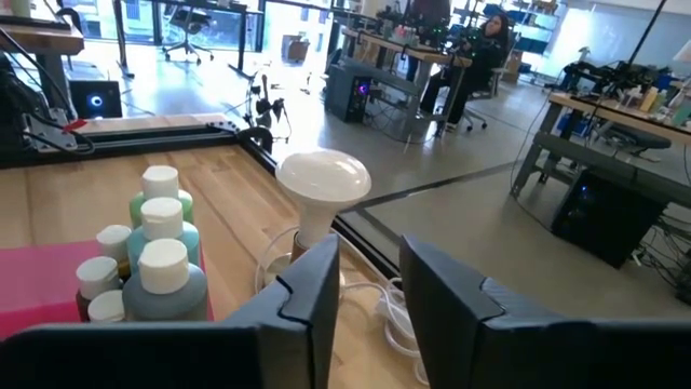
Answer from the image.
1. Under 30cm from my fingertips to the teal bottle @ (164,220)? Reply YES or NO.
YES
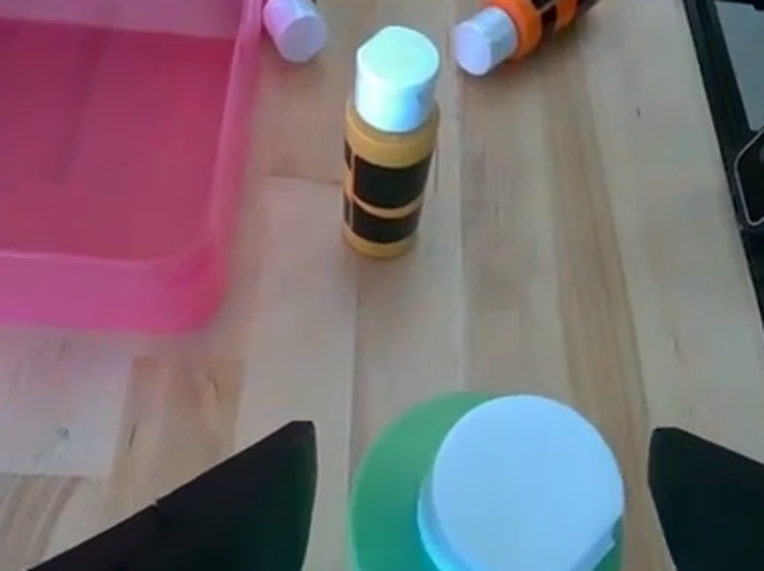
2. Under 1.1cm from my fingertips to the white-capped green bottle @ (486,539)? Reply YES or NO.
NO
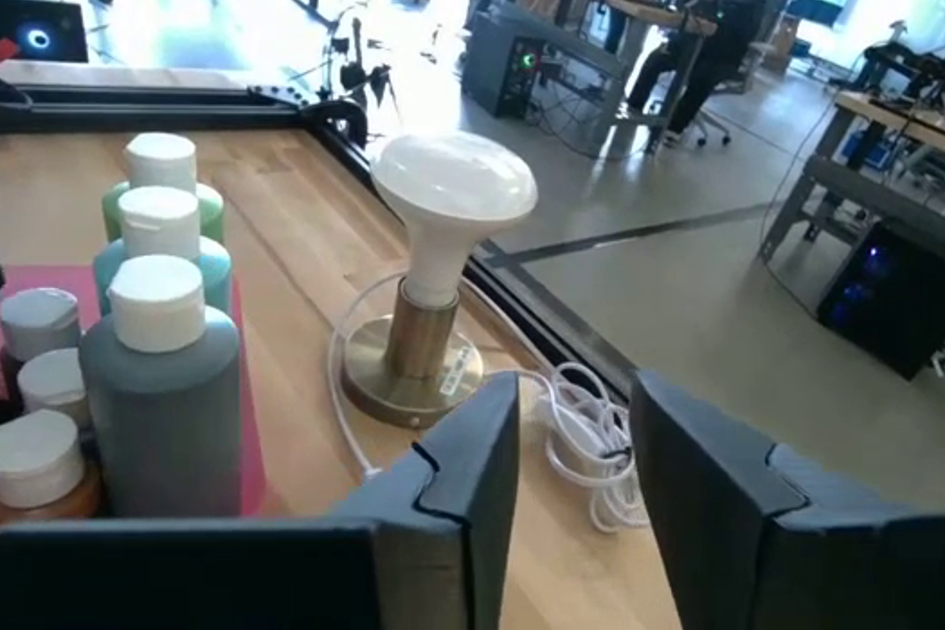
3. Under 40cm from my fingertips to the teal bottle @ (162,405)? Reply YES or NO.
YES
